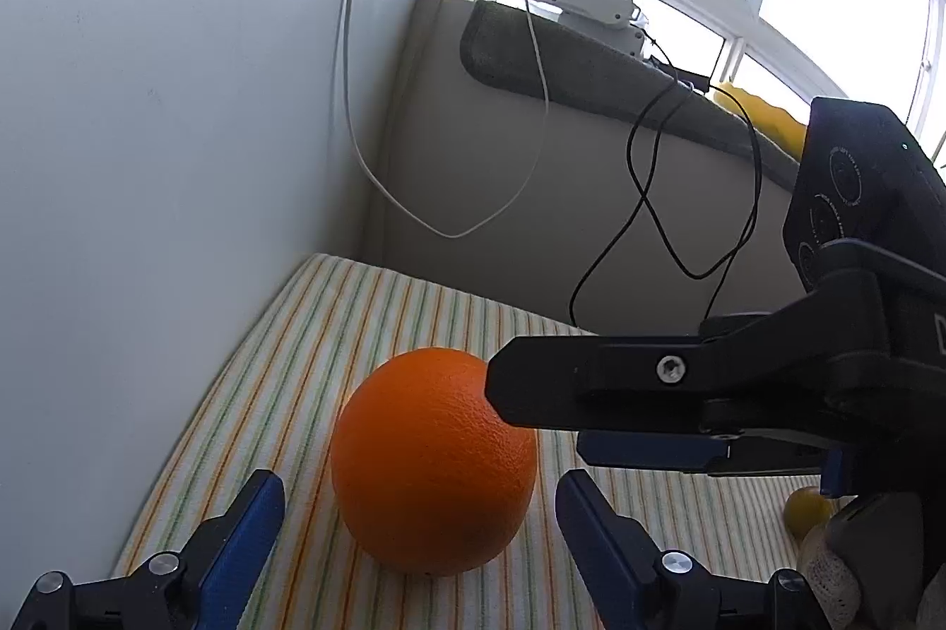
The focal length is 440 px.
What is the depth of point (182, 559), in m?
0.072
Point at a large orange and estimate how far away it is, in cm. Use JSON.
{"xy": [434, 482], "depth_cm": 10.3}
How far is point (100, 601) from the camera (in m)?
0.058
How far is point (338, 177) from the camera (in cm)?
26.4
